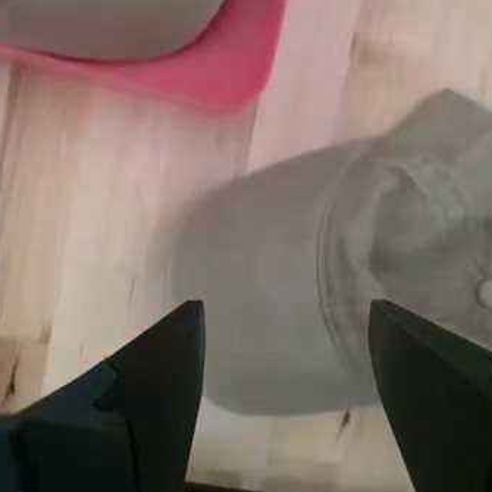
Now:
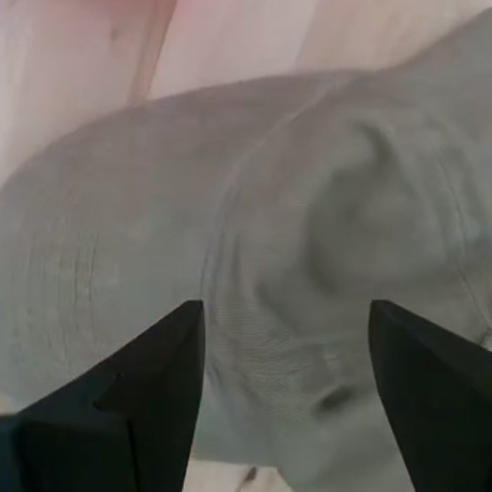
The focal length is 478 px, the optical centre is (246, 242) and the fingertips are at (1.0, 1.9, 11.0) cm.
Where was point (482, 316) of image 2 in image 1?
[473, 272]
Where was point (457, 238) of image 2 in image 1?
[453, 219]
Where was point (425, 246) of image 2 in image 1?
[436, 227]
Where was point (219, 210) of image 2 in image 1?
[319, 229]
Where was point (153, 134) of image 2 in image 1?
[263, 192]
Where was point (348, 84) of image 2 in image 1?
[371, 147]
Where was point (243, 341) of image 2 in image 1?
[358, 298]
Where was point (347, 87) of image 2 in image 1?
[371, 148]
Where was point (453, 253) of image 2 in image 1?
[452, 228]
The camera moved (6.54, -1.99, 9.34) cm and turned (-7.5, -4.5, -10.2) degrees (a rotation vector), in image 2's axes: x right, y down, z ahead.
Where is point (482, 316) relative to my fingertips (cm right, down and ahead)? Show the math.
In image 1: (473, 272)
Lens distortion: small
Corrected for the turn = (473, 272) rotated by (7.5, 4.5, 10.2) degrees = (516, 254)
Parallax in y = 254 - 316 = -62 px
Pixels from centre = 254 - 242 = 12 px
Depth = (focal length * move down - pixels from centre * move ahead) / parallax = (478 * (-1.99) - 12 * 9.34) / (-62) = (-951.22 - 112.08) / (-62) = -1063.3 / (-62) = 17.1 cm
Right of the camera = (x - centre x) * depth / focal length = (482 - 246) * 17.1 / 478 = 8.4 cm
Down from the camera = (y - centre y) * depth / focal length = (316 - 242) * 17.1 / 478 = 2.6 cm
From the fingertips = (right, down, depth) - fingertips = (8.4, 2.6, 17.1) - (1.0, 1.9, 11.0) = (7.4, 0.7, 6.1) cm
Would closing now pinch that exact spot? no
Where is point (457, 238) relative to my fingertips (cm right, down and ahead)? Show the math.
In image 1: (453, 219)
Lens distortion: small
Corrected for the turn = (453, 219) rotated by (7.5, 4.5, 10.2) degrees = (508, 196)
Parallax in x = 508 - 457 = 51 px
Pixels from centre = 508 - 246 = 262 px
Depth = (focal length * move right - pixels from centre * move ahead) / parallax = (478 * 6.54 - 262 * 9.34) / 51 = (3126.12 - 2447.08) / 51 = 679.04 / 51 = 13.3 cm
Right of the camera = (x - centre x) * depth / focal length = (457 - 246) * 13.3 / 478 = 5.9 cm
Down from the camera = (y - centre y) * depth / focal length = (238 - 242) * 13.3 / 478 = -0.1 cm
From the fingertips = (right, down, depth) - fingertips = (5.9, -0.1, 13.3) - (1.0, 1.9, 11.0) = (4.9, -2.0, 2.3) cm
Would closing now pinch that exact spot? no
